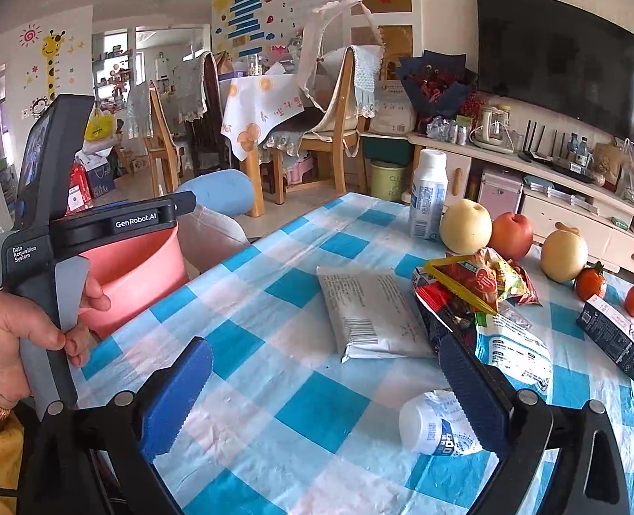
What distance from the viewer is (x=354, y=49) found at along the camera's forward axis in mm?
1016

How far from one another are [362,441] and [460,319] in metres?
0.127

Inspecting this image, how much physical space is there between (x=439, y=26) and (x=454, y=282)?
1.694 m

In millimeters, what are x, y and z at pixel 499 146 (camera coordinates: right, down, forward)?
(894, -548, 1107)

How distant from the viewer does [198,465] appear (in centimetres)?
15.1

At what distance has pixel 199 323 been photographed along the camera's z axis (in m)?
0.277

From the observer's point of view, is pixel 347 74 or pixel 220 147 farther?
pixel 220 147

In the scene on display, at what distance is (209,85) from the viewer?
1.139m

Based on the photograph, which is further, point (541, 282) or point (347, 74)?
point (347, 74)

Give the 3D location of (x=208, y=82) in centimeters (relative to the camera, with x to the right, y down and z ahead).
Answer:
(-54.0, -85.9, 112.8)

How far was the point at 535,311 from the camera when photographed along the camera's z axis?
268 millimetres

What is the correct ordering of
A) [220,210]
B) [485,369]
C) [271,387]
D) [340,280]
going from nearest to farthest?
[485,369] → [271,387] → [340,280] → [220,210]

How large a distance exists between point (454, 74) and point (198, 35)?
440.9 centimetres

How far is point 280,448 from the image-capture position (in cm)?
16.9

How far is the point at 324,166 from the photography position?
1.969 metres

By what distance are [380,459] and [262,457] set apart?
8.4cm

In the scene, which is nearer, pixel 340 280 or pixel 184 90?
pixel 340 280

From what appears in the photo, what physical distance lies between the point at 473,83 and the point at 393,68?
527mm

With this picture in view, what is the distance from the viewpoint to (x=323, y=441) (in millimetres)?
174

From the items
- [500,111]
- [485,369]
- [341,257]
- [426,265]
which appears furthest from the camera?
[500,111]

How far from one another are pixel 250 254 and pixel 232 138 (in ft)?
3.498

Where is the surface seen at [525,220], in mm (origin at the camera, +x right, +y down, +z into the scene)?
(307, -55, 334)

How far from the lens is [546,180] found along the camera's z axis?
3.374 feet
